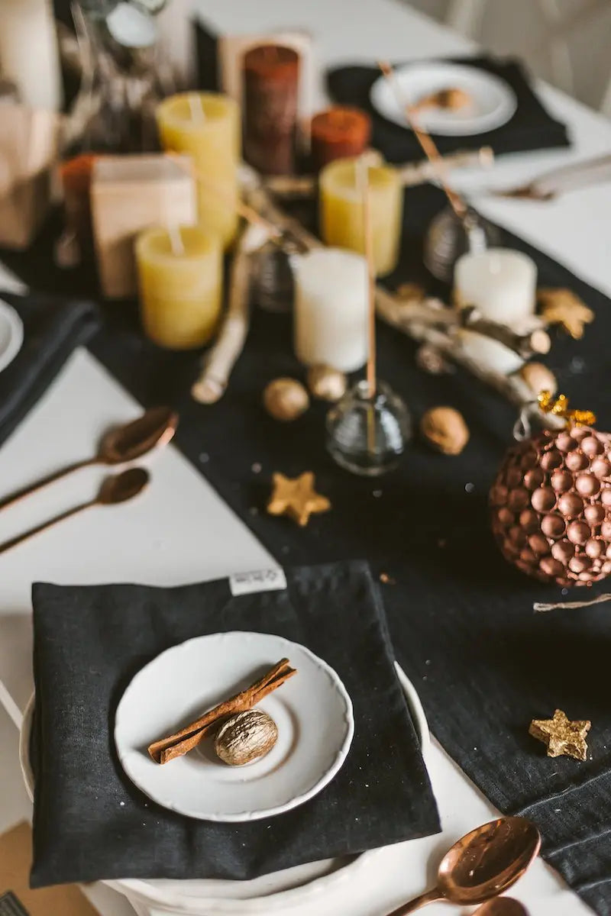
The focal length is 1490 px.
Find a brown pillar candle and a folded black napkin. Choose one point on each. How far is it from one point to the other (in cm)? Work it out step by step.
Brown pillar candle: at (270, 108), depth ≈ 142.0 cm
Folded black napkin: at (171, 840), depth ≈ 87.2 cm
Offset across the image ≈ 55.9 cm
Depth offset = 142.0 - 87.2 = 54.8 cm
Straight-line distance = sqrt(offset across the image^2 + depth offset^2) = sqrt(55.9^2 + 54.8^2) = 78.3 cm
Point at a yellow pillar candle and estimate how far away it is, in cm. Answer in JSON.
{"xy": [206, 151], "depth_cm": 132.3}
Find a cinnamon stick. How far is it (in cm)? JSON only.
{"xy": [220, 714], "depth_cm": 91.5}
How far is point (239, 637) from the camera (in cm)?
95.9
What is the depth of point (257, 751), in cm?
89.6
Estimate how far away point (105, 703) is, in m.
0.931
